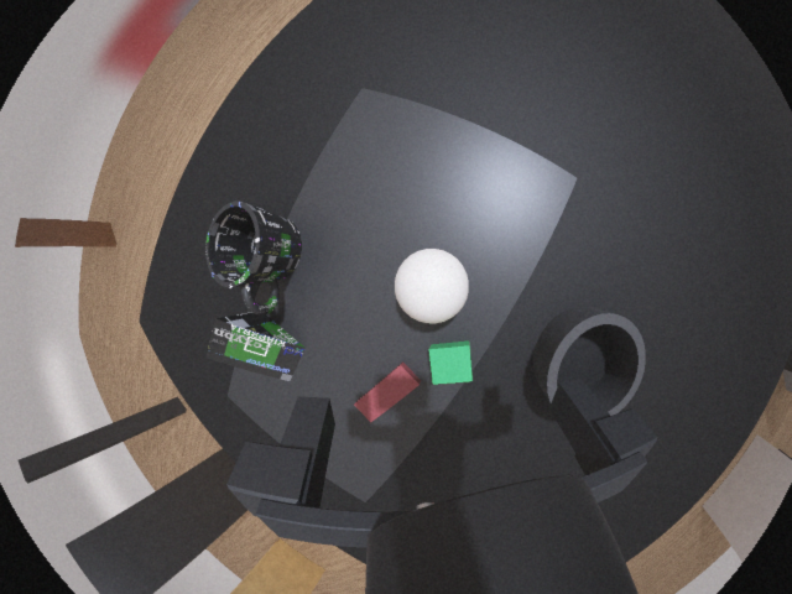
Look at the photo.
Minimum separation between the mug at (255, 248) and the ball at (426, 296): 109 millimeters
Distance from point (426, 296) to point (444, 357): 67 millimeters
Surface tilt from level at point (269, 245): 87 deg
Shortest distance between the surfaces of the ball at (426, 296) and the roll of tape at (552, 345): 76 millimeters
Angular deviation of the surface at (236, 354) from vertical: 46 deg
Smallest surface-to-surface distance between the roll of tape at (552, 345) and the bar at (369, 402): 104 millimeters
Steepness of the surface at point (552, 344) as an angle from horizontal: 89 deg
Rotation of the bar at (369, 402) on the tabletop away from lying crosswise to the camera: 45 deg
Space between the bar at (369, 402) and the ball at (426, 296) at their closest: 51 millimeters
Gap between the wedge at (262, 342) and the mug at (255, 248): 22 millimeters
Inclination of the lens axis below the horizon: 75 deg
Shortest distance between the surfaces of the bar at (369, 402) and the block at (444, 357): 14 millimeters
